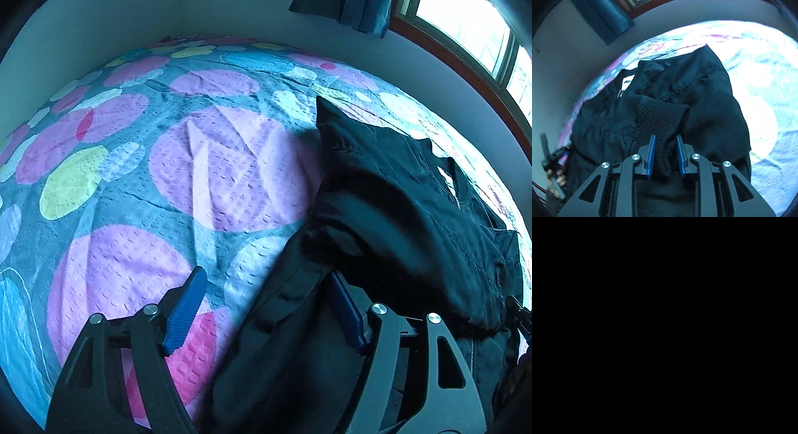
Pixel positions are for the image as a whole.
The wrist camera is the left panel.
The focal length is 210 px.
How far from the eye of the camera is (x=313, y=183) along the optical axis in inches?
6.83

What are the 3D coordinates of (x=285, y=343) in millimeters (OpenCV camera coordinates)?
(9, 63, 89)

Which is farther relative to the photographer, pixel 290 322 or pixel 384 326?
pixel 290 322

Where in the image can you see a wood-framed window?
(482, 40)

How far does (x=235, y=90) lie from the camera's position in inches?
9.52

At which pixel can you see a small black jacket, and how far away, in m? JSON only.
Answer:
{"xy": [415, 206], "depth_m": 0.114}

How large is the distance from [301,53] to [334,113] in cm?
42.6

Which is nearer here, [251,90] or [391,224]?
[391,224]

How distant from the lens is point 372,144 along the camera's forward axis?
17.1 cm

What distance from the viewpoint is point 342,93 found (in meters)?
0.30

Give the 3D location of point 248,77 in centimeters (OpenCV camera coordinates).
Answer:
(-2.9, -22.9, 27.9)

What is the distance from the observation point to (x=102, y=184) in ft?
0.43

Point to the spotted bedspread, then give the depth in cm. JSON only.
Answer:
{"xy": [133, 260], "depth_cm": 10.5}

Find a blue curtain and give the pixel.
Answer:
(349, 13)

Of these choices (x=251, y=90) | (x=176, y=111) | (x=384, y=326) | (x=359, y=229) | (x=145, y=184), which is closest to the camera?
(x=384, y=326)

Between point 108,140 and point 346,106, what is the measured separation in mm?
340

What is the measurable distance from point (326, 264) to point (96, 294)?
5.58 inches

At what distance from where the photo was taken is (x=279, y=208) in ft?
0.49

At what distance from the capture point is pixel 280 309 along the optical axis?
9.9cm

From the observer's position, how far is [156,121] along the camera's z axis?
0.606 feet

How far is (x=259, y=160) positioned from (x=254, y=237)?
0.07 m
